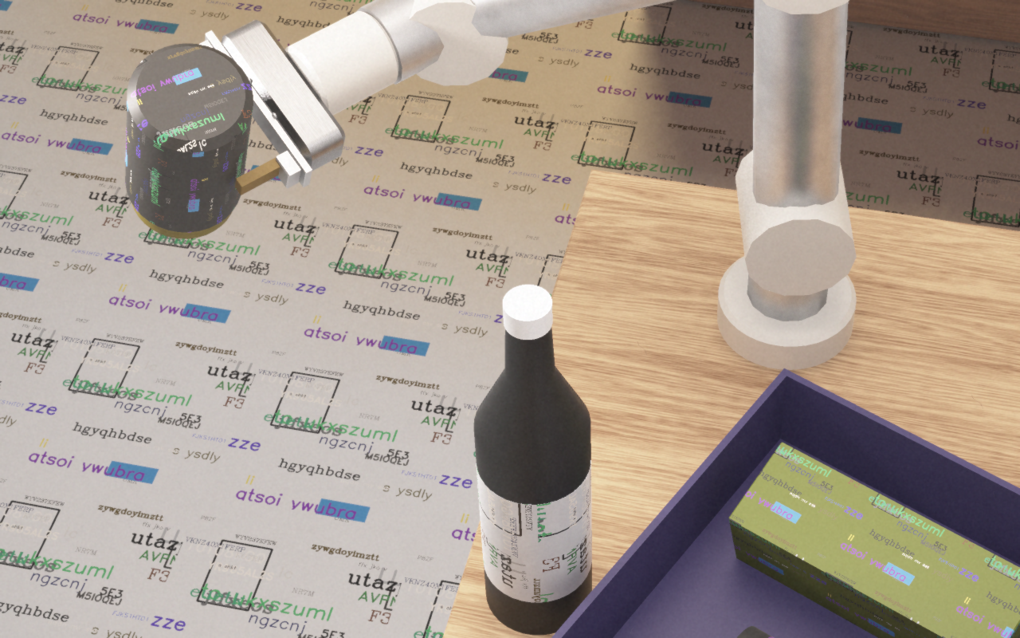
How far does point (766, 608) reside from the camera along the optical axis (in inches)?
57.21

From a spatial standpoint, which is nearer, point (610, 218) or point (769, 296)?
point (769, 296)

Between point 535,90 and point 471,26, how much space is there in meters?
1.56

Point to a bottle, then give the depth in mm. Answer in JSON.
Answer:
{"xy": [534, 477], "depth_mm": 1317}

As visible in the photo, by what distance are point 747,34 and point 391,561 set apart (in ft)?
3.60

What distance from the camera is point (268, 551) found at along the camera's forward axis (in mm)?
2528

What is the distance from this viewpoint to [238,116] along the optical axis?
141.8 centimetres

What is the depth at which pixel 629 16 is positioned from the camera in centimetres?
319.5

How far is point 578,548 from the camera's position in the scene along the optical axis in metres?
1.39

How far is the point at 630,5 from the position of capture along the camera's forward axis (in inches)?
56.92

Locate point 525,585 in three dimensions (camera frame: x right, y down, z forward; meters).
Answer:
(0.011, 0.181, 1.406)

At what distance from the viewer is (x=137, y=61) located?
3162 millimetres

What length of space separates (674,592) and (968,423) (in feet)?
0.91

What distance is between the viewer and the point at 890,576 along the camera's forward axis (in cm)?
138.7

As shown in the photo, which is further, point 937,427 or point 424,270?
point 424,270

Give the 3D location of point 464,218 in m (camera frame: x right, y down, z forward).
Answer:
(-0.063, -0.141, 2.907)

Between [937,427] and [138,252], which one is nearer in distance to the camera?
[937,427]

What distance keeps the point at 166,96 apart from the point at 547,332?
1.120 feet
